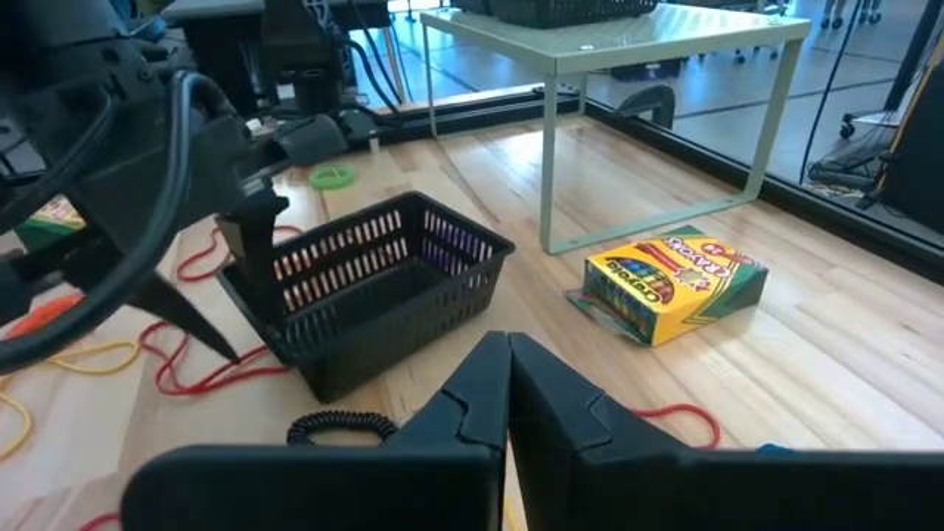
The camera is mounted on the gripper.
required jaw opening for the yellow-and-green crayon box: 10.4 cm
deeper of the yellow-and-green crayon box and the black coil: the yellow-and-green crayon box
